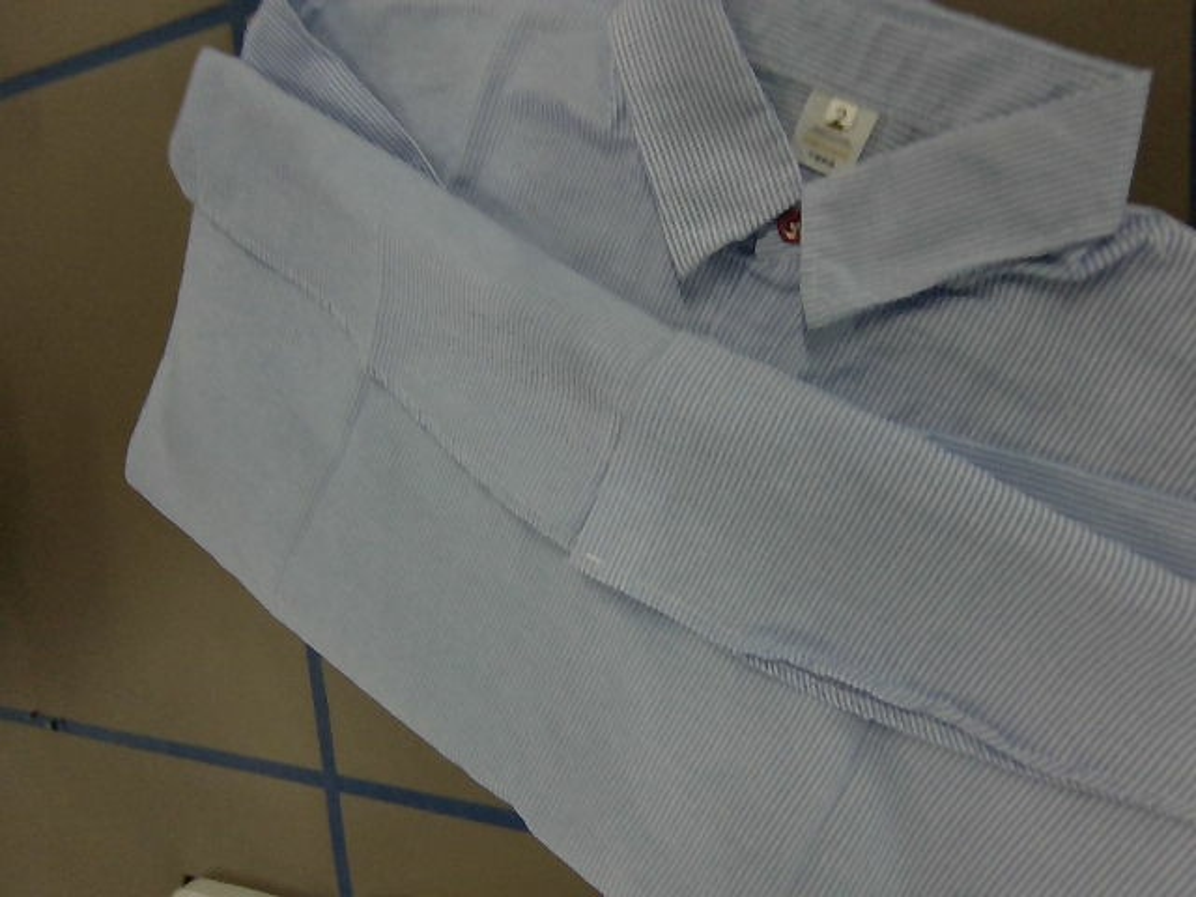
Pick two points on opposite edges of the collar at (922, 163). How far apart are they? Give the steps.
Real span ≈ 16.3 cm
Edges: (645, 163), (1133, 163)
Span in the image = 1133 − 645 = 488 px
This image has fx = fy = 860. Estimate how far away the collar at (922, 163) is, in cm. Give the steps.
Distance = focal length × real span / span in the image = 860 × 16.3 / 488 = 28.7 cm
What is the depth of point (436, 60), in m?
0.36
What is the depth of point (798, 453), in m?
0.31
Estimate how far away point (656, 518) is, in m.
0.34
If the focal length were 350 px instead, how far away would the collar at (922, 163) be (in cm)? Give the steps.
Distance = focal length × real span / span in the image = 350 × 16.3 / 488 = 11.7 cm
